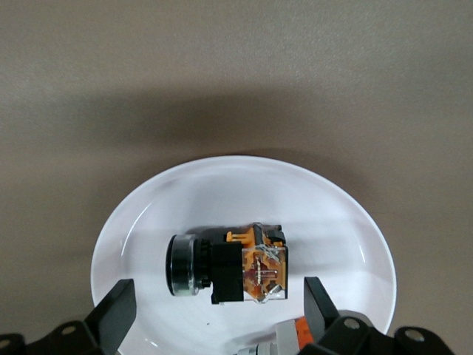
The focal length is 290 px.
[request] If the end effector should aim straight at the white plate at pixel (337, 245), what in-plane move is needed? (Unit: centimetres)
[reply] Right: 7.2 cm / up: 1.7 cm.
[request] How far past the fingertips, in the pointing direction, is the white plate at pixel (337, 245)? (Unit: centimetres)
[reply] 1.2 cm.
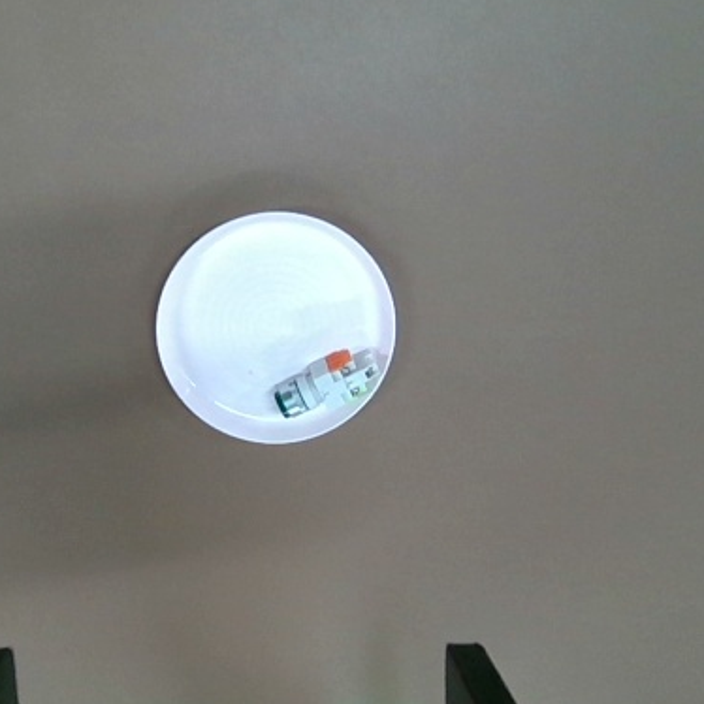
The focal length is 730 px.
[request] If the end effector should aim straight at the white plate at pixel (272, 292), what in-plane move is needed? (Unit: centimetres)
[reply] Right: 0.9 cm / up: 9.1 cm.
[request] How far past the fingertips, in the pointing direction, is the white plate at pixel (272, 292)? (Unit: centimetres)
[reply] 41.1 cm.
